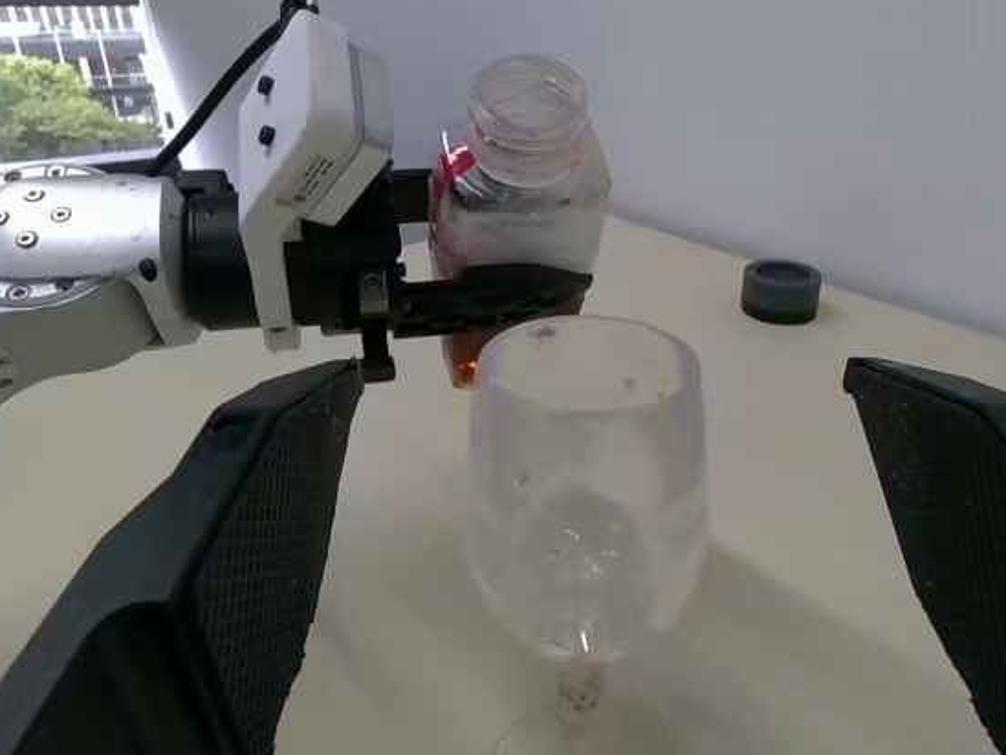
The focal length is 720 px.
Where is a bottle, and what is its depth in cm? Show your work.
Position in the image: (523, 173)
Opposite edges: (519, 55), (519, 261)
Size in the image = 261 - 55 = 206 px
Physical size ≈ 6.5 cm
Distance = focal length × physical size / size in the image = 720 × 6.5 / 206 = 22.7 cm
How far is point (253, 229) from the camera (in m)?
0.212
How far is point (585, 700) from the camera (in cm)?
22.0
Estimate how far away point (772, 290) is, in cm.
57.6
